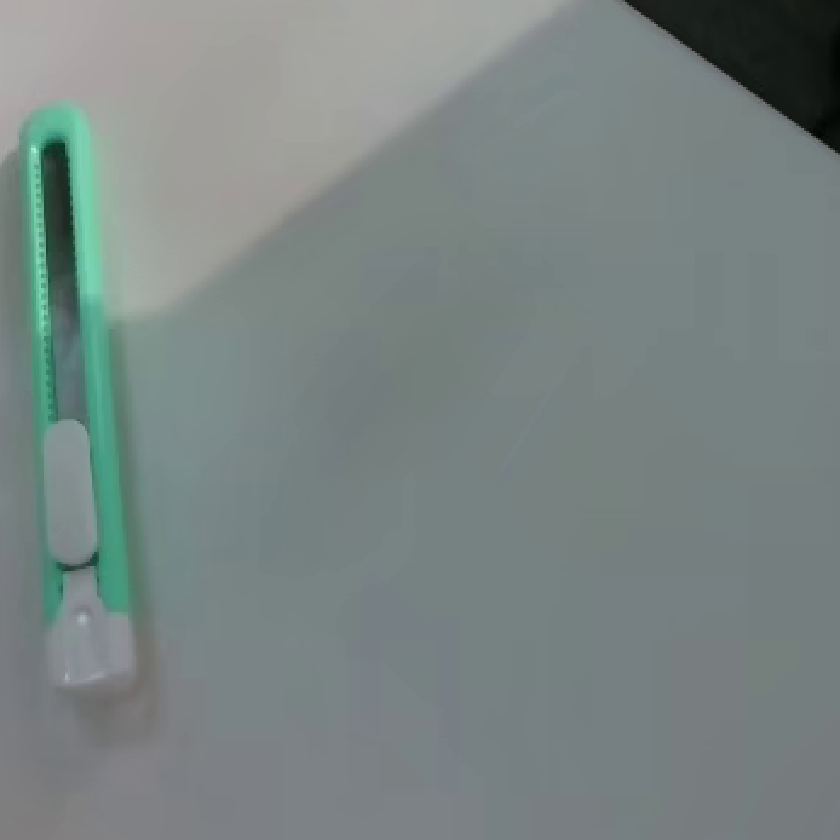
The art knife measures 1.5 cm across.
The camera's distance to the art knife comes out to 27.3 cm.
